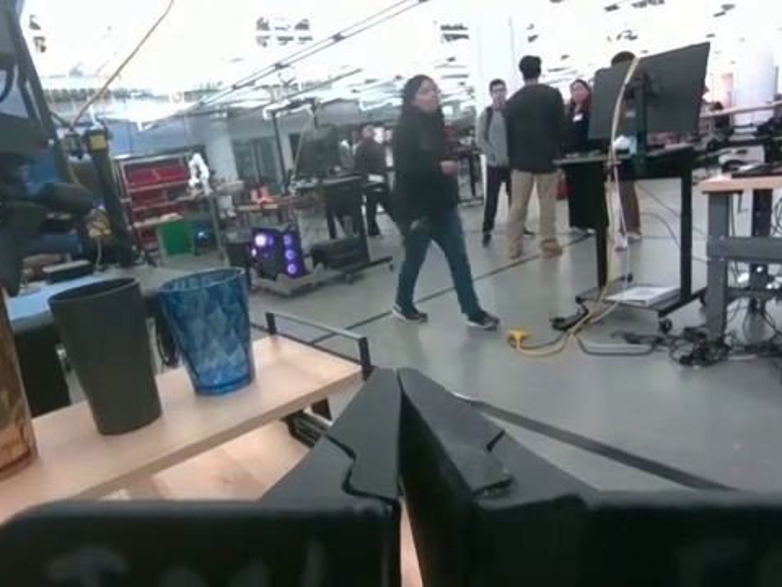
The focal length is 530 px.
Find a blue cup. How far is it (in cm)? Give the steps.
Position in the image: (207, 328)
Edges: (174, 338), (250, 326)
Size in the image = sqrt((250 - 174)^2 + (338 - 326)^2) = 77 px
True size: about 7.6 cm
Depth = focal length * true size / size in the image = 530 * 7.6 / 77 = 52.3 cm
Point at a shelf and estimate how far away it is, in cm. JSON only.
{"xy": [147, 441], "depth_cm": 45.9}
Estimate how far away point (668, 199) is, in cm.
463.6
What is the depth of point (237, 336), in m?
0.532
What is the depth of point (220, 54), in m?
5.106
